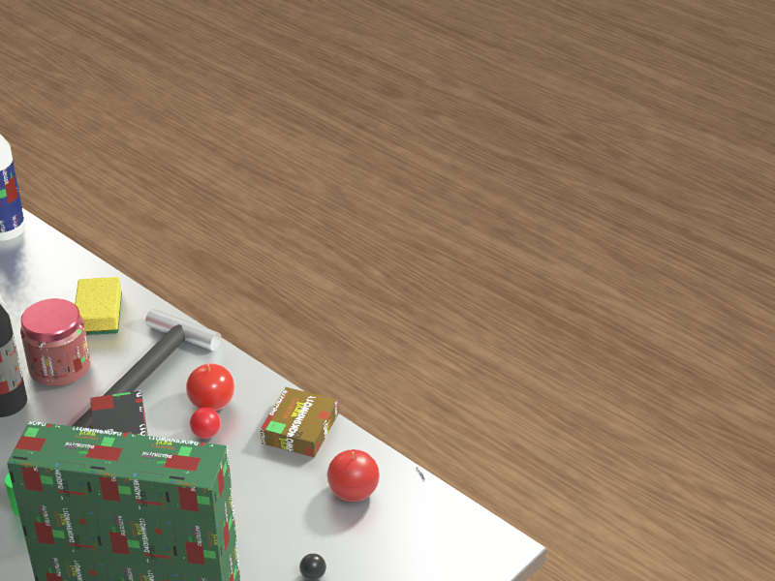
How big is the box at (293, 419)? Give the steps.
Actual size: about 8.0 cm
Edges: (270, 414), (330, 429)
Apparent size = sqrt((330 - 270)^2 + (429 - 414)^2) = 62 px
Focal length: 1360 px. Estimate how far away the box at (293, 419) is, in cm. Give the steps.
Depth = focal length * actual size / apparent size = 1360 * 8.0 / 62 = 175.5 cm
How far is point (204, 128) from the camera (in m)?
3.680
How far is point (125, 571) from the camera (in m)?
1.424
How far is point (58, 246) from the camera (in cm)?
208.0
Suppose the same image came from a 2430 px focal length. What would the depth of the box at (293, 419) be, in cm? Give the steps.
Depth = focal length * actual size / apparent size = 2430 * 8.0 / 62 = 313.5 cm
